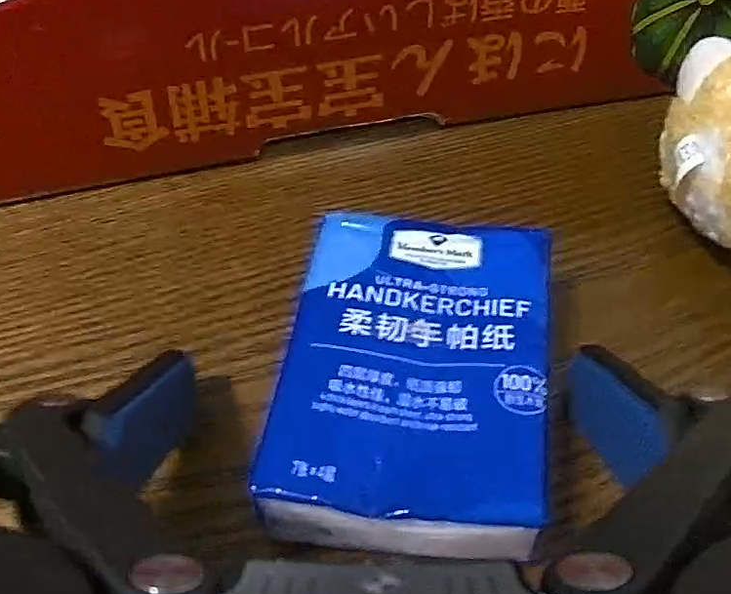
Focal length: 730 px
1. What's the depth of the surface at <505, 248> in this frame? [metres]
~0.161 m
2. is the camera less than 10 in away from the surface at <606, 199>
yes
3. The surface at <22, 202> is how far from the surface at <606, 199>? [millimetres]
~183 mm
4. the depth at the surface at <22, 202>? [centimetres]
~21.7 cm
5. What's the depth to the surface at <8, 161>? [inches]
~8.0 in
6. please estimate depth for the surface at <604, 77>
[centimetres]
~23.1 cm
